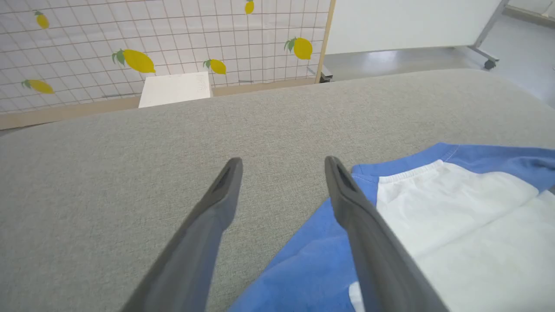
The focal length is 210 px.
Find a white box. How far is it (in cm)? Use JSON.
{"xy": [176, 89], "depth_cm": 71.8}
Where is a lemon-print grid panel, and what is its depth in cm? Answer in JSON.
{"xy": [173, 34], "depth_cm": 67.2}
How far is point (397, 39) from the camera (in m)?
1.124
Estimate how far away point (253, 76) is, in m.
0.853
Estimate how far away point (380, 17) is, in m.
1.002
